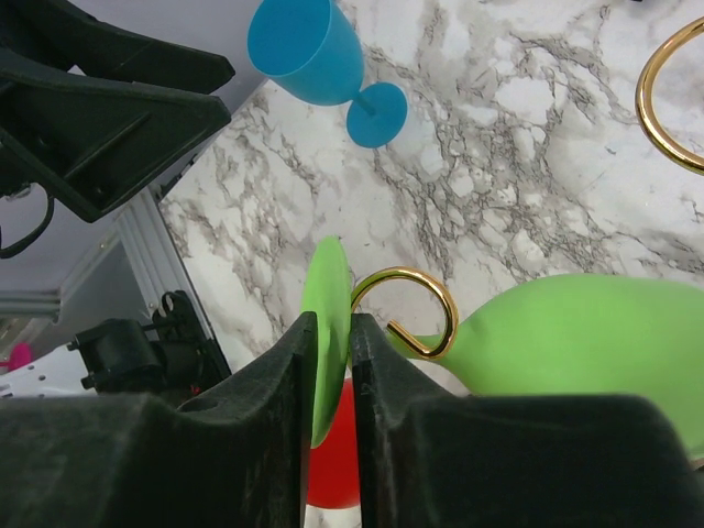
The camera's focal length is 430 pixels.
The depth at the spot at (197, 359) is 546 millimeters.
From where the picture was taken, the spot at (88, 108) is about 190 millimeters away.
The spot at (76, 183) is at a depth of 199 millimeters.
The camera's distance to the spot at (275, 114) comes out to 555 millimeters.
The camera is separated from the spot at (46, 161) by 190 millimeters.
